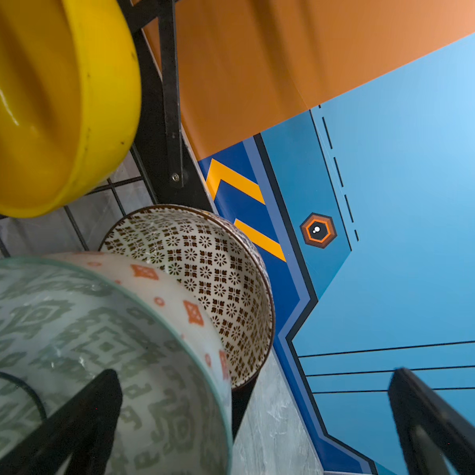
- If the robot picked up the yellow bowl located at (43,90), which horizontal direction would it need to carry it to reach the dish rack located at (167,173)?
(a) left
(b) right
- b
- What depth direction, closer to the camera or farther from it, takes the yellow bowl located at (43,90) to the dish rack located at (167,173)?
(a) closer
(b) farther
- b
